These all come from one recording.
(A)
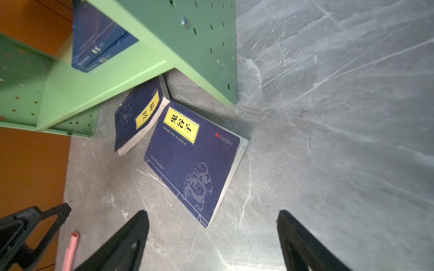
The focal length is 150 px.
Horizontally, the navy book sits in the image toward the left.
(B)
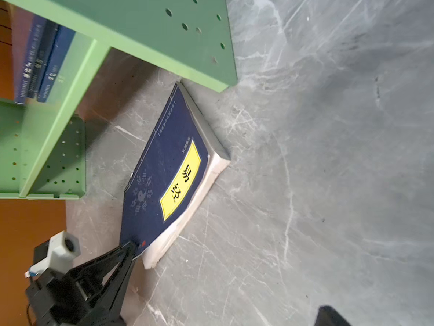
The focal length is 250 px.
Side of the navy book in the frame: left.
